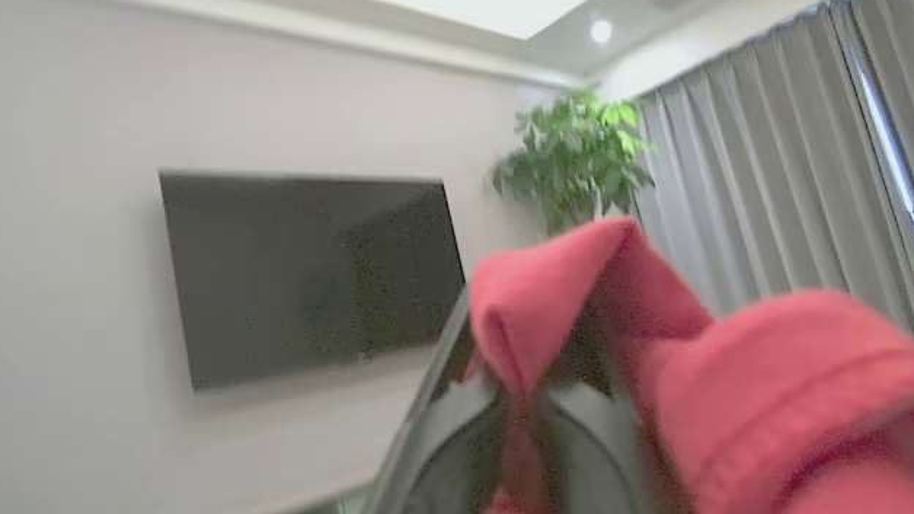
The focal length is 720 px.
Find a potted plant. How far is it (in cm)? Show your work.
Location: (575, 172)
Edges: (493, 184), (641, 140)
Size in the image = sqrt((641 - 493)^2 + (184 - 140)^2) = 154 px
Actual size ≈ 75.6 cm
Depth = focal length * actual size / size in the image = 720 * 75.6 / 154 = 353.5 cm
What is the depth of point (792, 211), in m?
3.638
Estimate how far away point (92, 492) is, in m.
1.957
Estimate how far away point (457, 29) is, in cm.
367.6
